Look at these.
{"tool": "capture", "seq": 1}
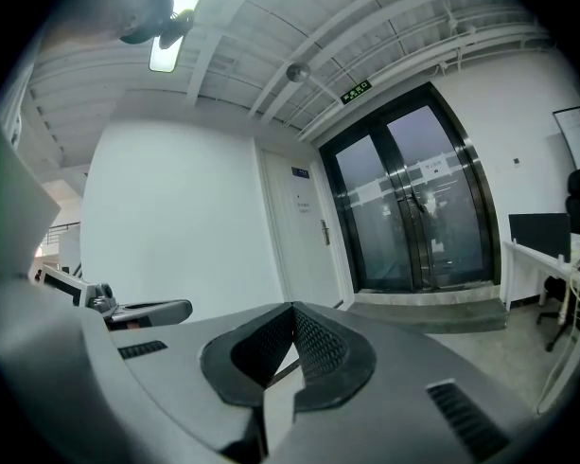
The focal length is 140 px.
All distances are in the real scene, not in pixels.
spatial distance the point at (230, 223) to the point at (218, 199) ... 205 mm
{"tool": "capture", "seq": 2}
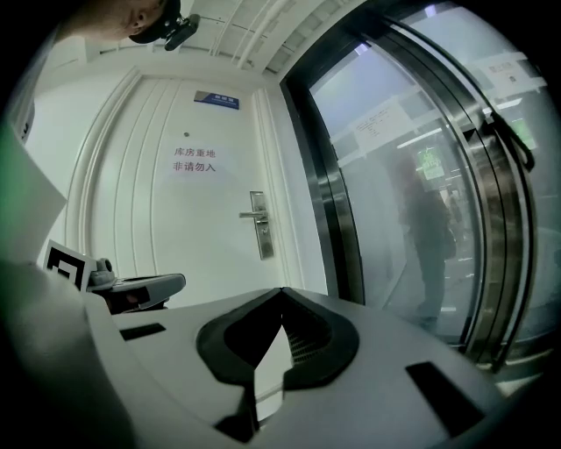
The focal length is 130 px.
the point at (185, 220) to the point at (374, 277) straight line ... 963 mm
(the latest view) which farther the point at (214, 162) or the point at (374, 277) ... The point at (374, 277)
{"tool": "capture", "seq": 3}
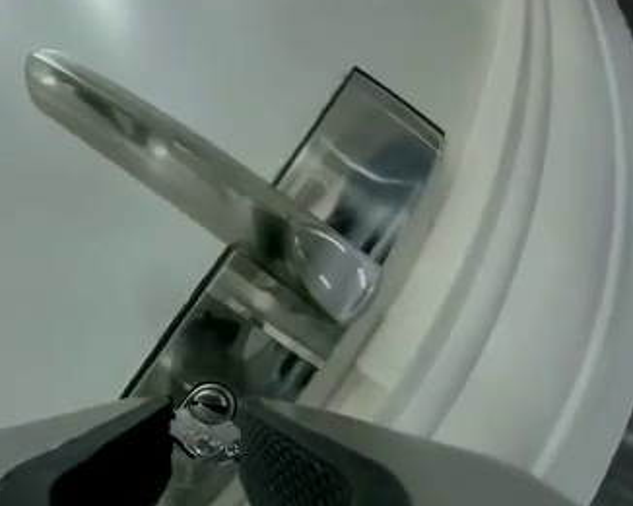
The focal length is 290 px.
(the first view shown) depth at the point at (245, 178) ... 1200 mm
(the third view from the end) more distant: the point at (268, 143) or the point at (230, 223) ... The point at (268, 143)
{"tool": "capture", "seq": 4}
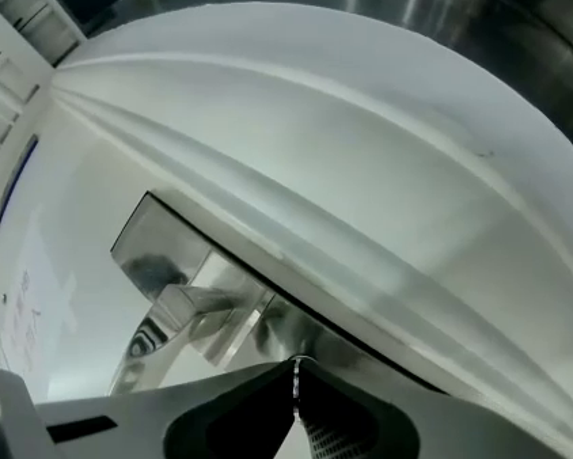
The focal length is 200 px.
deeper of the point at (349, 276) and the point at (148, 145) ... The point at (148, 145)
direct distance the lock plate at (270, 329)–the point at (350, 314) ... 53 mm
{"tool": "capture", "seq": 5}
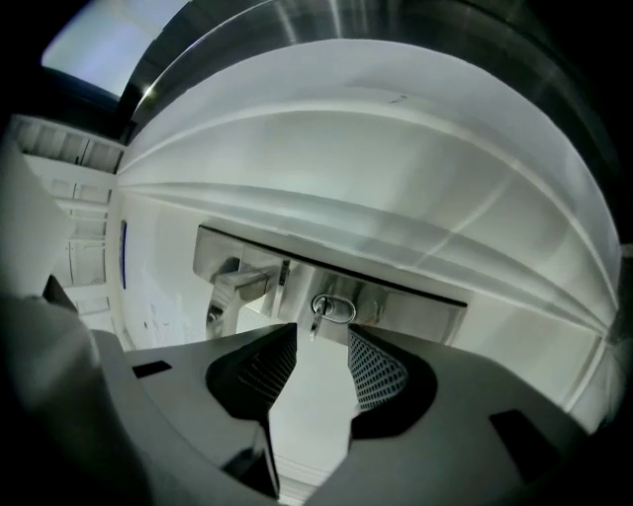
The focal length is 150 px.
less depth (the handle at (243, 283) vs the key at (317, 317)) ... The handle
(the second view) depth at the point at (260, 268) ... 587 mm
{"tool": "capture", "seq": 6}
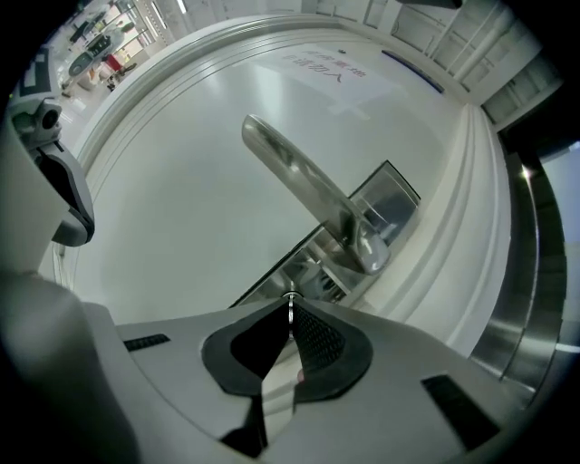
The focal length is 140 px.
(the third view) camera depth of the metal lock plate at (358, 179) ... 156 mm
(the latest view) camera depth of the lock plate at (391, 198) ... 136 mm
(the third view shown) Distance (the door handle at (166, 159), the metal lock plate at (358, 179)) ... 107 mm
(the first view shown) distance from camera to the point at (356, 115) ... 1535 mm
